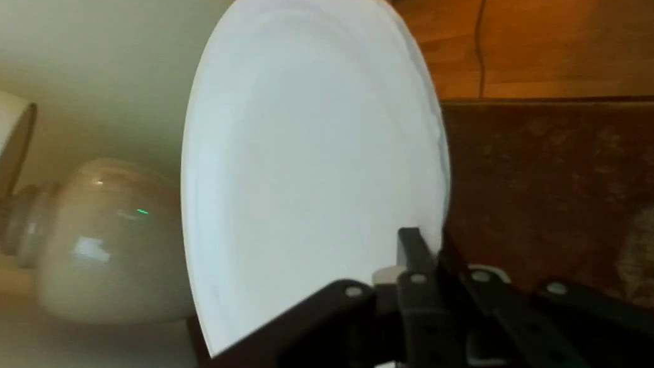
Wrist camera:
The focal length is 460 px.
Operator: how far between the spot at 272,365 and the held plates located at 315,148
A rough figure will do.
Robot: I get 16 centimeters.
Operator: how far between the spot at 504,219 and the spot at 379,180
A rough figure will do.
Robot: I get 26 centimeters.
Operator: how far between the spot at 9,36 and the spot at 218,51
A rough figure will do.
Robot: I get 66 centimeters.
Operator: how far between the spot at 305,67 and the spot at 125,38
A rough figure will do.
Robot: I get 69 centimeters.
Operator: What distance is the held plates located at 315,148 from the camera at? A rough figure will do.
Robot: It's about 24 centimeters away.
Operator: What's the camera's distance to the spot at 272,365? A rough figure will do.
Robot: 9 centimeters.
